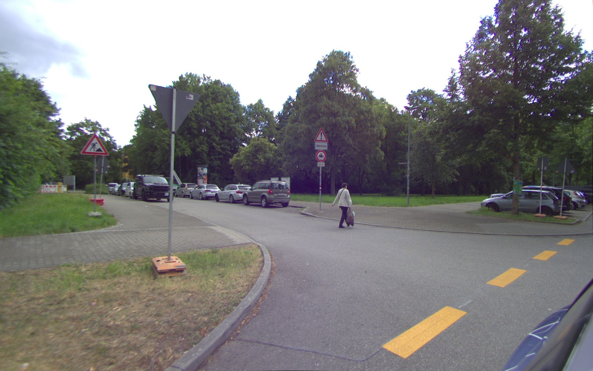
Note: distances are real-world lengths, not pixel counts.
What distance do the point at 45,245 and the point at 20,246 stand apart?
44 centimetres

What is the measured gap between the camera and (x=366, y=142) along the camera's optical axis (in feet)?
114

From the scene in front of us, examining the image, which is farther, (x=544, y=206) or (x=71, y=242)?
(x=544, y=206)

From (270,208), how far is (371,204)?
634 cm

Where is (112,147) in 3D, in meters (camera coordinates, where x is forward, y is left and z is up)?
(46.20, 27.12, 4.95)

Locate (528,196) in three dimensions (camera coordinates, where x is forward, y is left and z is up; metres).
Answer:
(17.25, -13.29, -0.78)

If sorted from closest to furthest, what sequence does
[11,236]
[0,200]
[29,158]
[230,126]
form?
1. [11,236]
2. [0,200]
3. [29,158]
4. [230,126]

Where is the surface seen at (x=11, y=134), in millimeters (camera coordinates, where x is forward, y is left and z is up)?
(10649, 9771, 1590)

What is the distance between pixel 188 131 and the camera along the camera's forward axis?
48.4 metres

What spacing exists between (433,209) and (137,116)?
6326cm

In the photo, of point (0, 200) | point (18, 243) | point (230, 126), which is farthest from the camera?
point (230, 126)

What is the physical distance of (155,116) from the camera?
51.9m

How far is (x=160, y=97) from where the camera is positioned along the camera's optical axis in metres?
5.08

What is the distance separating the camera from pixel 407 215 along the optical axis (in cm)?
1491

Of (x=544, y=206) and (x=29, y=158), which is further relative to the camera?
(x=544, y=206)

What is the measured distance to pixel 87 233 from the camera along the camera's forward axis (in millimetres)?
7545

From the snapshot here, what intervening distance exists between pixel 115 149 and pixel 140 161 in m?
14.2

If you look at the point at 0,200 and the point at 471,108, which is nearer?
the point at 0,200

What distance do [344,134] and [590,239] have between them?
2389cm

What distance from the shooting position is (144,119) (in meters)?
62.7

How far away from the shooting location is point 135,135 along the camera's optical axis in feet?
204

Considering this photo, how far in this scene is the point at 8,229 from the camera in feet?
23.8

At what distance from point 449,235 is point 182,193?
29.7 m
